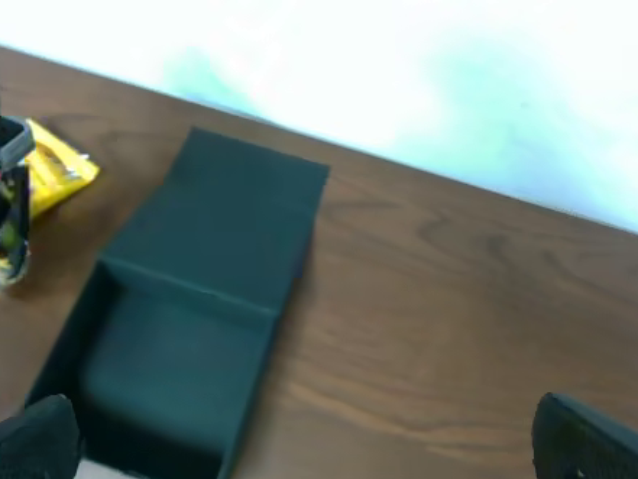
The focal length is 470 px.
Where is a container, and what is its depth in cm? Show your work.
Location: (180, 368)
Edges: (119, 469), (235, 139)
Size in the image = √((235 - 119)² + (469 - 139)²) = 350 px
True size ≈ 42.8 cm
Depth = focal length × true size / size in the image = 470 × 42.8 / 350 = 57.5 cm
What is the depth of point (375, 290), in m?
0.581
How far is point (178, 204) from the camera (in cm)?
57.1
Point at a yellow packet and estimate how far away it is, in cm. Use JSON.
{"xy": [58, 165], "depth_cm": 58.9}
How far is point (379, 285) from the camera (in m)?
0.584
